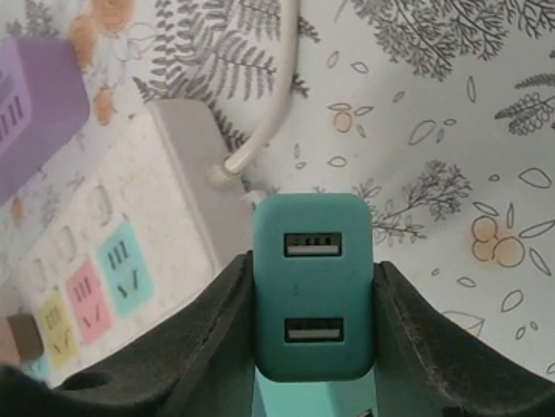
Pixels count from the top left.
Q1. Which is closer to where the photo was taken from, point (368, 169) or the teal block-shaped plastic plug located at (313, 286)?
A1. the teal block-shaped plastic plug located at (313, 286)

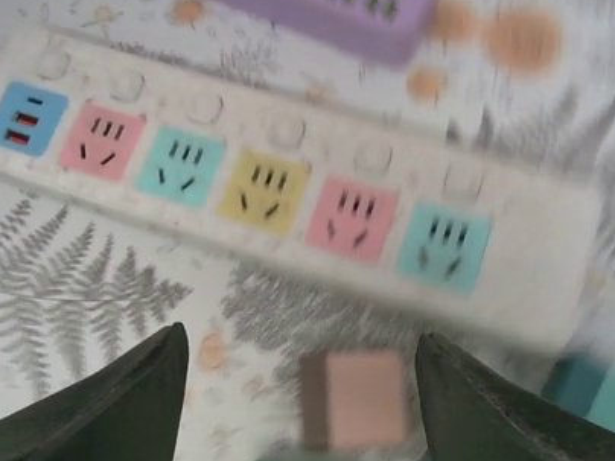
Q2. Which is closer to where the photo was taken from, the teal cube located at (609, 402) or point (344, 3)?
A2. the teal cube located at (609, 402)

